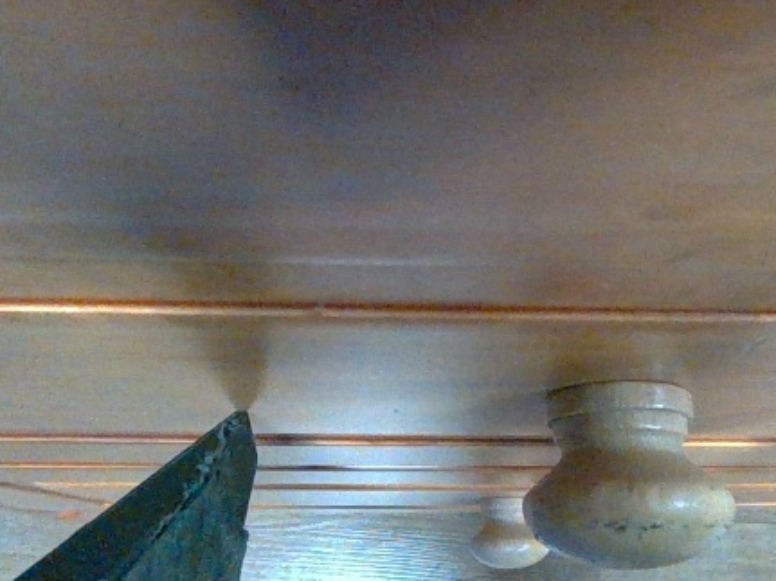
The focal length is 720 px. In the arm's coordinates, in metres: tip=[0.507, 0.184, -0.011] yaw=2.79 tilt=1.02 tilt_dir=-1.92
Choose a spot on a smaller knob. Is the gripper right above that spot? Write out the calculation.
Smaller knob: at (508, 545)
Spot straight below the gripper: (531, 428)
Gap right in the picture ≈ 0.005 m (measured parallel to the ground, though from here the point appears left of the landing spot)
Gap up in the picture ≈ 0.001 m
Picture right, in the arm's axes = (cos(yaw), sin(yaw)) = (cos(2.79), sin(2.79)) = (-0.939, 0.344)
Picture up, in the arm's axes = (-sin(yaw), cos(yaw)) = (-0.344, -0.939)
Move = gap right × picture right + gap up × picture up = 0.005 × (-0.939, 0.344) + 0.001 × (-0.344, -0.939) = (-0.005, 0.001) m
New position = tip + move = (0.507, 0.184) + (-0.005, 0.001) = (0.502, 0.185) m
Distance to move = √((-0.005)² + 0.001²) = 0.005 m
Lined up (within 0.02 m)? 0.005 < 0.02, so yes
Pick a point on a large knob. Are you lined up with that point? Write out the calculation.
Large knob: at (627, 477)
Spot straight below the gripper: (531, 428)
Gap right in the picture ≈ 0.009 m
Gap up in the picture ≈ -0.010 m
Picture right, in the arm's axes = (cos(yaw), sin(yaw)) = (cos(2.79), sin(2.79)) = (-0.939, 0.344)
Picture up, in the arm's axes = (-sin(yaw), cos(yaw)) = (-0.344, -0.939)
Move = gap right × picture right + gap up × picture up = 0.009 × (-0.939, 0.344) + (-0.010) × (-0.344, -0.939) = (-0.005, 0.012) m
New position = tip + move = (0.507, 0.184) + (-0.005, 0.012) = (0.502, 0.196) m
Distance to move = √((-0.005)² + 0.012²) = 0.013 m
Lined up (within 0.02 m)? 0.013 < 0.02, so yes
